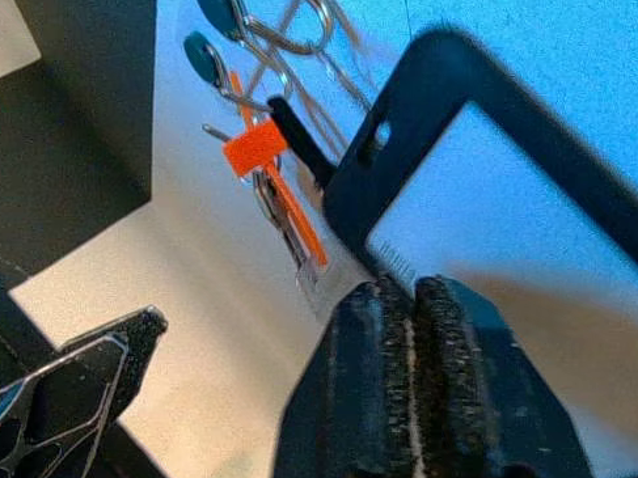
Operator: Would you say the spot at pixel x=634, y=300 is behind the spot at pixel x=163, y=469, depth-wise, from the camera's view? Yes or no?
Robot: no
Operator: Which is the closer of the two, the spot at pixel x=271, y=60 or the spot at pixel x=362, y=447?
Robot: the spot at pixel x=362, y=447
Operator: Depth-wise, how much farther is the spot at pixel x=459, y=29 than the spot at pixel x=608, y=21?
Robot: 2.0 cm
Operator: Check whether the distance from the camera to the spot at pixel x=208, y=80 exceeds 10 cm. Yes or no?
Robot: yes
